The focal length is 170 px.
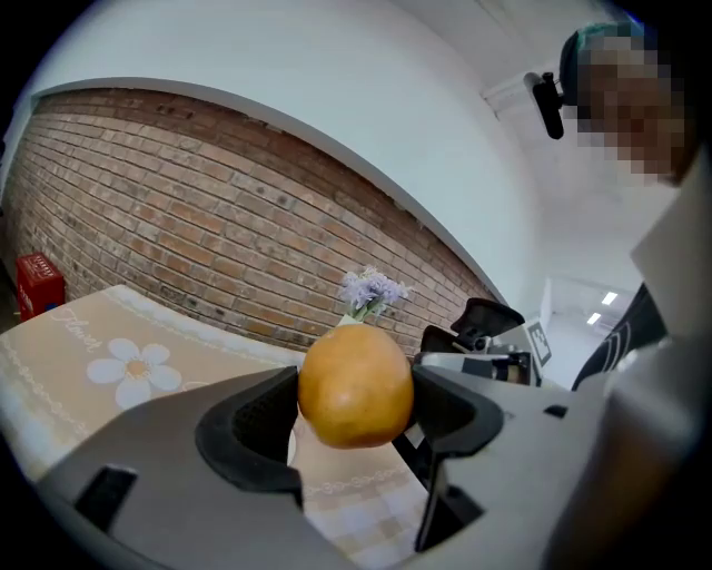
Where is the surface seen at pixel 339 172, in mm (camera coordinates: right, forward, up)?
(-65, 592, 450)

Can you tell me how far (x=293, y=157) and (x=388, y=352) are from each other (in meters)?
0.711

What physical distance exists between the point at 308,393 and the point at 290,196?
641 mm

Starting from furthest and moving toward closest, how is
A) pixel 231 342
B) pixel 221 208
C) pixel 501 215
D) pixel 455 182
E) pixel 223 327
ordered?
1. pixel 501 215
2. pixel 455 182
3. pixel 223 327
4. pixel 221 208
5. pixel 231 342

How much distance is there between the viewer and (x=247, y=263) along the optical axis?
53.3 centimetres

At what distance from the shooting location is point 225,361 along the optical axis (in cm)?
31.6

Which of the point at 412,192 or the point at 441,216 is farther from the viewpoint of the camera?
the point at 441,216

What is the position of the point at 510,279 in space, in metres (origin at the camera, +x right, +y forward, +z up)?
(1.318, 1.144, 0.045)

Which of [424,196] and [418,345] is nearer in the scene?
[424,196]

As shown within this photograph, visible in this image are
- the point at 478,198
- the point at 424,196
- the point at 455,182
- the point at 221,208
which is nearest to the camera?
the point at 221,208

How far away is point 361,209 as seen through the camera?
662mm

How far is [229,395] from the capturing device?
4.6cm

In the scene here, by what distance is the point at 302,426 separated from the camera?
0.843 ft

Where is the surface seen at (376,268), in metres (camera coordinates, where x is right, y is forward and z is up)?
(0.091, 0.747, 0.073)

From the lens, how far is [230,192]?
0.458 metres

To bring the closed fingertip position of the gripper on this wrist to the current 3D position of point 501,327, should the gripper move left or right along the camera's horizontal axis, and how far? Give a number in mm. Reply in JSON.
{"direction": "right", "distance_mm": 553}

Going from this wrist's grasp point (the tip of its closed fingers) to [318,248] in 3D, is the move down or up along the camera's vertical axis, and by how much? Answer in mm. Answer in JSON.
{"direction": "up", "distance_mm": 193}

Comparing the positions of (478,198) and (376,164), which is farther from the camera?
(478,198)

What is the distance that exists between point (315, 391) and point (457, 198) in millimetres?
936

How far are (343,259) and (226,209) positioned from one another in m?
0.474

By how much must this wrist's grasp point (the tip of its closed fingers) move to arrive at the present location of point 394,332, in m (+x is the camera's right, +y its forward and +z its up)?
(0.197, 0.762, -0.200)

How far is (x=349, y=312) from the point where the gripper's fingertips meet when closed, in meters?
0.277

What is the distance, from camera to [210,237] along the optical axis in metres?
0.463

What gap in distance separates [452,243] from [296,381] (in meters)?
0.922

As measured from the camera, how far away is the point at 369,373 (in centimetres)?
7.0

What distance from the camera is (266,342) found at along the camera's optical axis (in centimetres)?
61.2

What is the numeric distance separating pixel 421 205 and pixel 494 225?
69.7 centimetres
